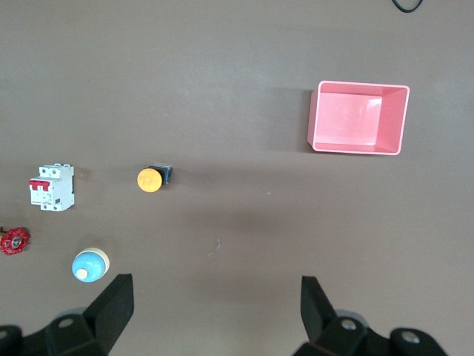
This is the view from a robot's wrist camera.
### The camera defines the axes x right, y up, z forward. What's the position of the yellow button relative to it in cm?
[-14.3, -0.1, 45.6]

